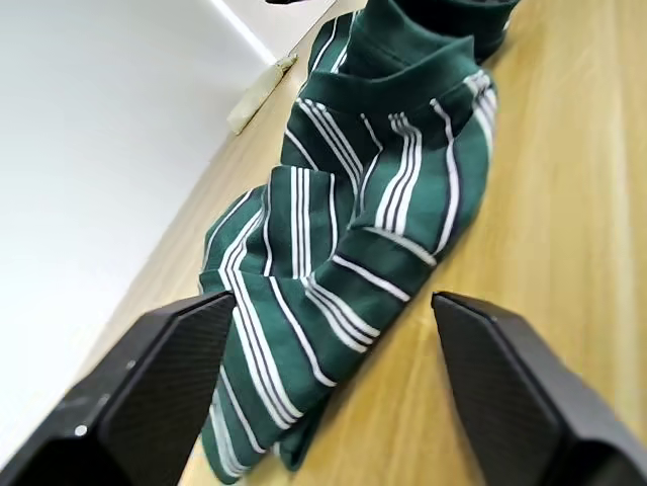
Query: Q: distance between the point at 575,246 and the point at 331,407 in millimetres? Leave out the unit.
Result: 106
Query: Q: distance between the shirt at 344,253 and the wall at 81,152 in millimetres? Leave out the unit.
Result: 719
Query: Q: distance between the point at 273,342 and the point at 203,145 in millimetres? Leave out the unit.
Result: 797
